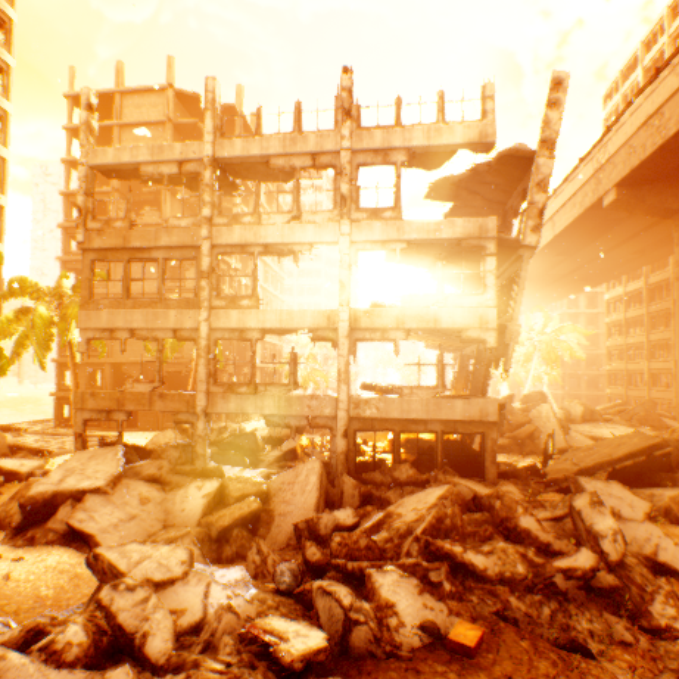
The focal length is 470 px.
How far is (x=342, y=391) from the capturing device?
52.2 ft

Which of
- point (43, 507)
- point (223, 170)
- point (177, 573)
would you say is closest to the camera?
point (177, 573)

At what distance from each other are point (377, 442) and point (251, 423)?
1008 inches

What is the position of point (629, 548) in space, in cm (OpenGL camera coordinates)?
(633, -458, -1052)

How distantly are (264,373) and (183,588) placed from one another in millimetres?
47539

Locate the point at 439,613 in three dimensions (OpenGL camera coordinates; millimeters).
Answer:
(1633, -4515, -7747)

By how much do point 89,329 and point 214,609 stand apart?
43.0ft

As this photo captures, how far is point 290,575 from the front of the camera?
8764mm

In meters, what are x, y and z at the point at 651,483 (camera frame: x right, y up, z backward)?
(9.89, -4.59, -15.35)

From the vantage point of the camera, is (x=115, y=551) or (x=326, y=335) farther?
(x=326, y=335)

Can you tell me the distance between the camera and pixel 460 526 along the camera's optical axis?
10.2m

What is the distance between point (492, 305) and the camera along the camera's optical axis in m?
15.8

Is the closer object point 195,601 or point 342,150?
point 195,601

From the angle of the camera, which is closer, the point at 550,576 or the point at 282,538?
the point at 550,576

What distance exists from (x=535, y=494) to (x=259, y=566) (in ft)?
31.1

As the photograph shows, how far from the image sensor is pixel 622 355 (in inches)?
2427

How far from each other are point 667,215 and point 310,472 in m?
26.5

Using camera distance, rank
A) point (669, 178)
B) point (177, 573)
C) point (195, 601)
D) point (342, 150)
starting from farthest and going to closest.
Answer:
point (669, 178) > point (342, 150) > point (177, 573) > point (195, 601)

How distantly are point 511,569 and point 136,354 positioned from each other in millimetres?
38958

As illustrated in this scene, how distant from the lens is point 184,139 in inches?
1783

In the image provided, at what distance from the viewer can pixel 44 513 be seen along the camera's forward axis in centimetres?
1351

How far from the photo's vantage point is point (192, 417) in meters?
16.6

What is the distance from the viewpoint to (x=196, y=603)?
7610mm
